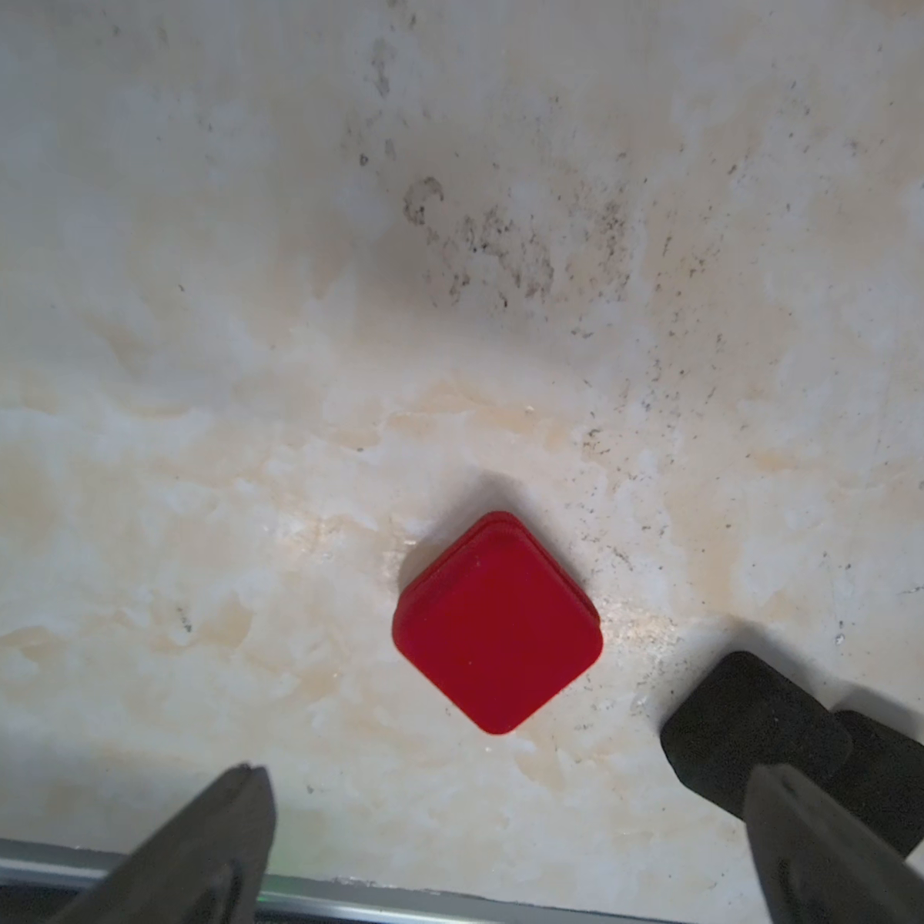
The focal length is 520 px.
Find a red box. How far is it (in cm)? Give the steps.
Position in the image: (493, 617)
Opposite edges: (436, 560), (557, 692)
Size in the image = sqrt((557 - 436)^2 + (692 - 560)^2) = 179 px
Real size ≈ 5.9 cm
Depth = focal length * real size / size in the image = 520 * 5.9 / 179 = 17.1 cm
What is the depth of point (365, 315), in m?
0.153
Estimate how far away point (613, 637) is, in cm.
20.0
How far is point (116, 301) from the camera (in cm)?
14.4
